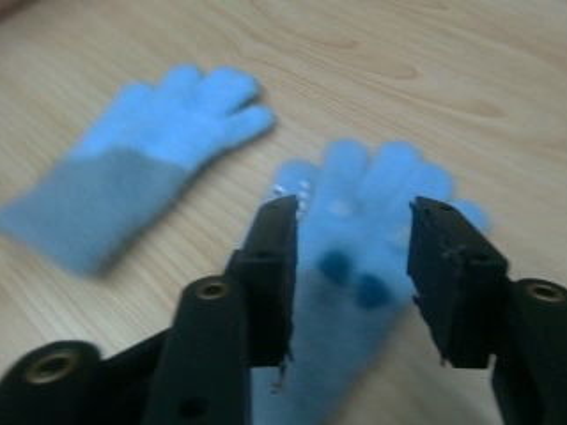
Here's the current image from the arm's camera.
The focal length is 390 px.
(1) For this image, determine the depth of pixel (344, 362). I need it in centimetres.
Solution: 13.9
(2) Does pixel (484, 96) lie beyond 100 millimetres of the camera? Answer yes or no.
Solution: Yes
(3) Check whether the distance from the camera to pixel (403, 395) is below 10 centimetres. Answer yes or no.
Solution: No
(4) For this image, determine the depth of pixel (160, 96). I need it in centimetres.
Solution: 20.8
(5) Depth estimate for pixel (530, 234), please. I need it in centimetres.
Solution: 15.3
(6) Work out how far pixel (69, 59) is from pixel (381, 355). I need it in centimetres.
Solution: 24.9
